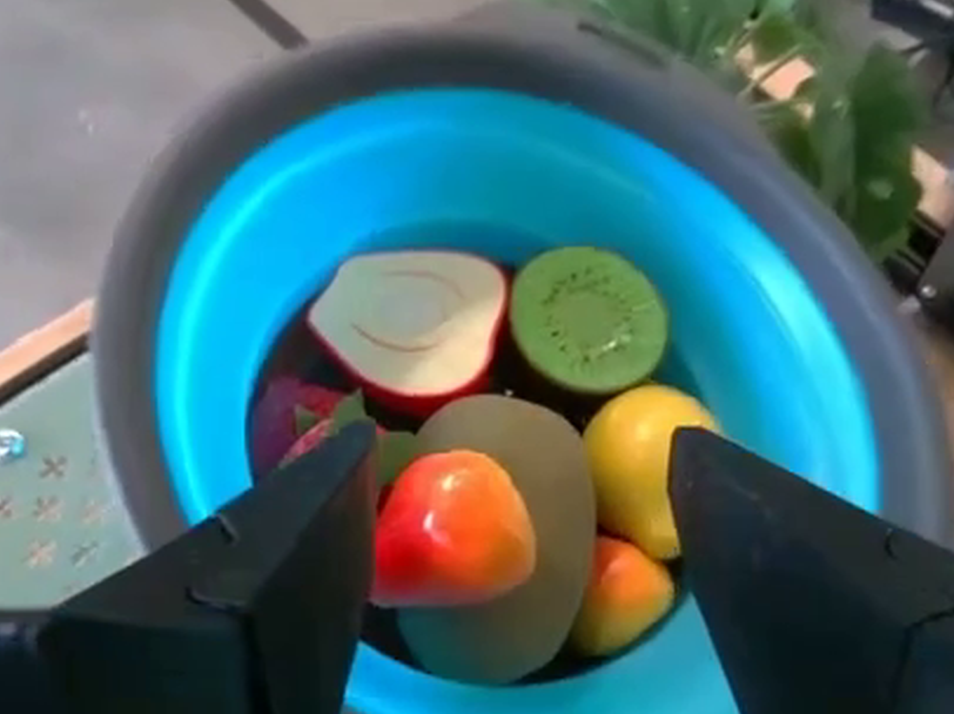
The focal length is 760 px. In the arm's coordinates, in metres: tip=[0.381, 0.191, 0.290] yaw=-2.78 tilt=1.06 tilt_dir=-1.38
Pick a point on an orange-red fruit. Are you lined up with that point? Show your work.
Orange-red fruit: at (454, 534)
Spot straight below the gripper: (431, 595)
Gap right in the picture: about 0.002 m
Gap up in the picture: about 0.009 m
Picture right, in the arm's axes = (cos(yaw), sin(yaw)) = (cos(-2.78), sin(-2.78)) = (-0.935, -0.354)
Picture up, in the arm's axes = (-sin(yaw), cos(yaw)) = (0.354, -0.935)
Move = gap right * picture right + gap up * picture up = 0.002 * (-0.935, -0.354) + 0.009 * (0.354, -0.935) = (0.001, -0.009) m
Target = tip + move = (0.381, 0.191) + (0.001, -0.009) = (0.382, 0.182) m
Length of the move = sqrt(0.001^2 + (-0.009)^2) = 0.009 m
Lined up (within 0.02 m)? 0.009 < 0.02, so yes
